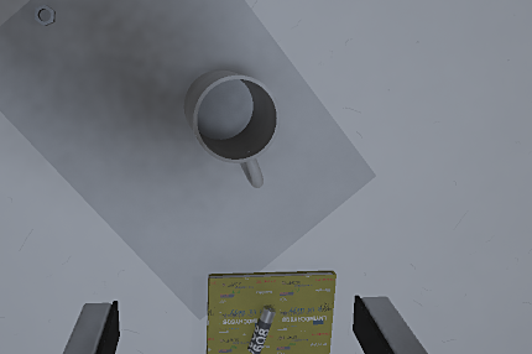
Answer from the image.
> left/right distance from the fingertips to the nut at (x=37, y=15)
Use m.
About 0.15 m to the left, I think.
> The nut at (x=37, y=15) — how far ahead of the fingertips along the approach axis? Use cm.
Looks like 34 cm.
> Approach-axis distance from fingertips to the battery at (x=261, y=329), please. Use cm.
34 cm more.
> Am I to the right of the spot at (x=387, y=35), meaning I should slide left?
No
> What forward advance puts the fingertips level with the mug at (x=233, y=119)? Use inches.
Approx. 14 in.
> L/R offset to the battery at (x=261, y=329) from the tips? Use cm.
Roughly 5 cm to the right for the battery at (x=261, y=329).
